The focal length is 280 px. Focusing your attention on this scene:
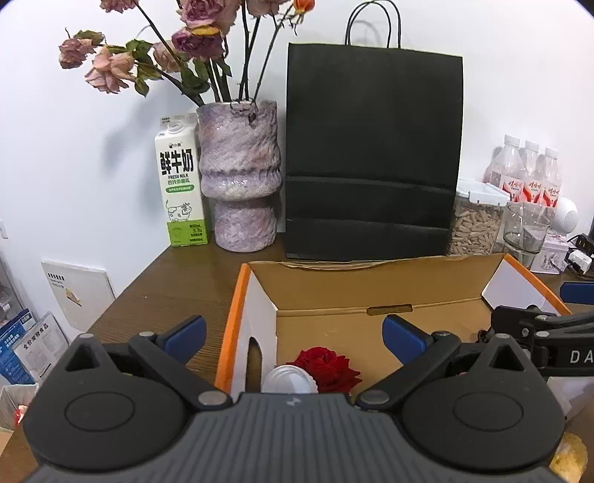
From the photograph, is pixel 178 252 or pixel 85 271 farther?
pixel 85 271

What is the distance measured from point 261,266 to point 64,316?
1.17 meters

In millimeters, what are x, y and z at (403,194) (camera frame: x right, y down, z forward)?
(156, -79, 374)

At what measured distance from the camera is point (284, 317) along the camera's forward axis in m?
0.30

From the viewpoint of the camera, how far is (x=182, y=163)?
415mm

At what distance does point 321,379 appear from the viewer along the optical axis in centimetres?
19.6

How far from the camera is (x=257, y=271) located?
284 millimetres

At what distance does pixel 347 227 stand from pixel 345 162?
0.10m

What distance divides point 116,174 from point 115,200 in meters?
0.07

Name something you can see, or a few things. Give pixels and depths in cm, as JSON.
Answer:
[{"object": "black paper bag", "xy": [373, 156], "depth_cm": 36.0}, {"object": "milk carton", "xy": [180, 182], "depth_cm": 42.8}, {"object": "white round cap", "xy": [288, 380], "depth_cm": 18.5}, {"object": "open cardboard box", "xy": [334, 286], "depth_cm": 29.6}]

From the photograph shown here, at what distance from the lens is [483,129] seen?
39.7 centimetres

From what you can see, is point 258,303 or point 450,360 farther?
point 258,303

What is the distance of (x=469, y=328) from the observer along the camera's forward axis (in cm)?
27.0

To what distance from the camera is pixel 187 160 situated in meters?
0.41

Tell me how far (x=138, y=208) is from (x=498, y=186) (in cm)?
75.9

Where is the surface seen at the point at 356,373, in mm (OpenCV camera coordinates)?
(51, 103, 209)

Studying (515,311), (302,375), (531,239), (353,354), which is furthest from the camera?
(531,239)

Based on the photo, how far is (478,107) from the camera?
0.38 m
